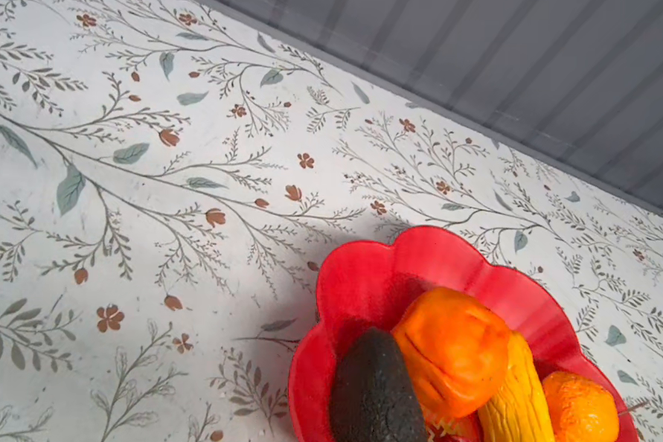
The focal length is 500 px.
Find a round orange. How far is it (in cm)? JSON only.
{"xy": [579, 402], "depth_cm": 32.5}
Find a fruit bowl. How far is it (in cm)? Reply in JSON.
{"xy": [375, 278], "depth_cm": 35.1}
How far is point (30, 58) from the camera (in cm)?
37.5
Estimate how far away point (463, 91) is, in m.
0.58
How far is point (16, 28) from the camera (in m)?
0.38
